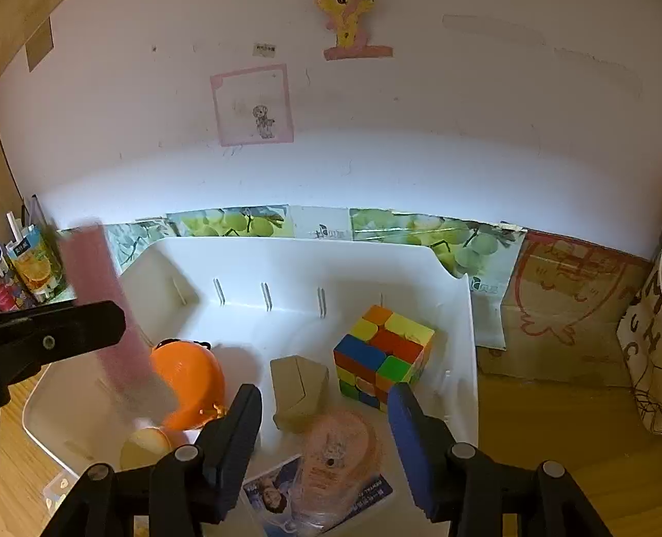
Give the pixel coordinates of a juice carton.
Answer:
(35,264)

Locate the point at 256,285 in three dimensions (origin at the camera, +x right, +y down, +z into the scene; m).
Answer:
(-0.077, 0.017, 0.318)

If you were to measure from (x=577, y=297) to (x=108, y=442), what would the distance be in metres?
0.490

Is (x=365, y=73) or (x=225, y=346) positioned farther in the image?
(x=225, y=346)

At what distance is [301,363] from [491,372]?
0.548 ft

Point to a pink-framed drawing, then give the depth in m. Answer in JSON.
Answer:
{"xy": [253, 104], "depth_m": 0.240}

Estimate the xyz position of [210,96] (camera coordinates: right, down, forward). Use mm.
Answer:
(-106, -158, 241)

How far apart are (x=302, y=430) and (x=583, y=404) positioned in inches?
9.98

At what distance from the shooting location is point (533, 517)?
0.156 ft

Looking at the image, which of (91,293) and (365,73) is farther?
(365,73)

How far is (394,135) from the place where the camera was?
0.231 meters

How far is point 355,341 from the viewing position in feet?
0.723

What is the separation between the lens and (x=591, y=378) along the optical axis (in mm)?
217

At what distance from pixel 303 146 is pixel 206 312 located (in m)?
0.209

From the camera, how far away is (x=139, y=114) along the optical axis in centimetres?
26.1

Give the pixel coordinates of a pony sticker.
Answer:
[347, 19]

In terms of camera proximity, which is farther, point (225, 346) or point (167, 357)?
point (225, 346)

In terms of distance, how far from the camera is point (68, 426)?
179 millimetres

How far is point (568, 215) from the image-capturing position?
219 mm

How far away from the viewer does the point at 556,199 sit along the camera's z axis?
21.7 cm
